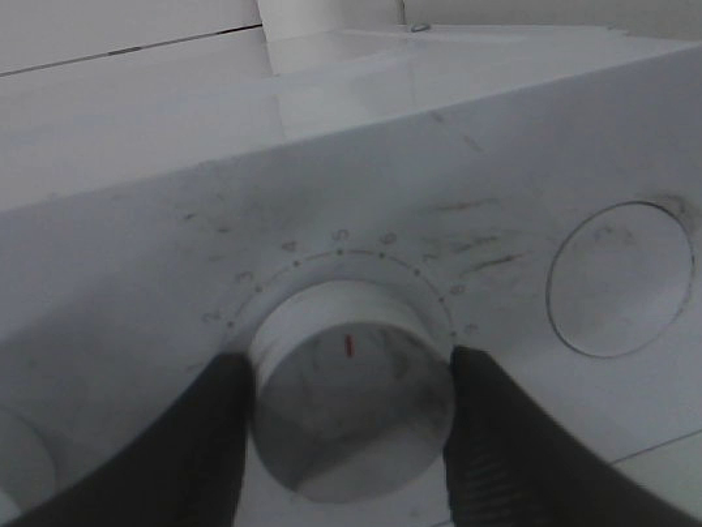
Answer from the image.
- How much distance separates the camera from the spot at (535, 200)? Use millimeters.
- It's roughly 132mm from the lens.
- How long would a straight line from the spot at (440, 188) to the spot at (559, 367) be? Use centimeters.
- About 5.1cm, straight-line.
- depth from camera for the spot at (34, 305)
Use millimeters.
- 115mm or so.
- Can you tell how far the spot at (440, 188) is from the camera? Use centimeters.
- About 12.6cm.
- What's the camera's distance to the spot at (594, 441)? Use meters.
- Somewhere near 0.155m.
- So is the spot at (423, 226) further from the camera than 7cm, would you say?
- yep
